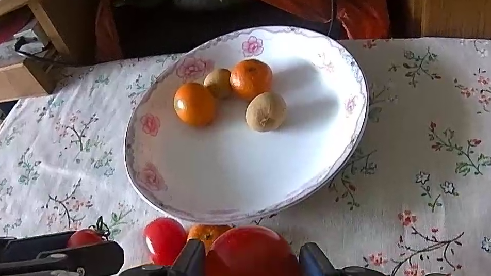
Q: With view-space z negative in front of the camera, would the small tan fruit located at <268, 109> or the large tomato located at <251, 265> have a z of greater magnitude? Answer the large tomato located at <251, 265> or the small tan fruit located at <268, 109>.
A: the small tan fruit
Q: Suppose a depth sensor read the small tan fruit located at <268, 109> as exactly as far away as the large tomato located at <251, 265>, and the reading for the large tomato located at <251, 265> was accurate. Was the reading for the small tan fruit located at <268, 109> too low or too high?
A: too low
